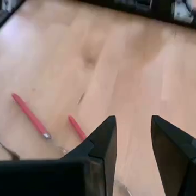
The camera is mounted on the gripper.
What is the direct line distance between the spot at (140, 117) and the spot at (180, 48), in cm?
22.1 centimetres

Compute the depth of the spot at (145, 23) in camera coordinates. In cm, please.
That's 45.3 centimetres.

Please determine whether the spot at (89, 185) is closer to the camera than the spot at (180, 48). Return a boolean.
true

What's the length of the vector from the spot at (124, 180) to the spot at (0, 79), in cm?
28.2 centimetres or so.

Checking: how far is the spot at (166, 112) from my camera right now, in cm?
31.7 centimetres or so.

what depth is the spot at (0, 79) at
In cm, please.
I'd say 34.5 centimetres.

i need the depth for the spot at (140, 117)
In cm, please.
31.0 centimetres, roughly.

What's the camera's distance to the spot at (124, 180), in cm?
Approximately 25.6 centimetres.

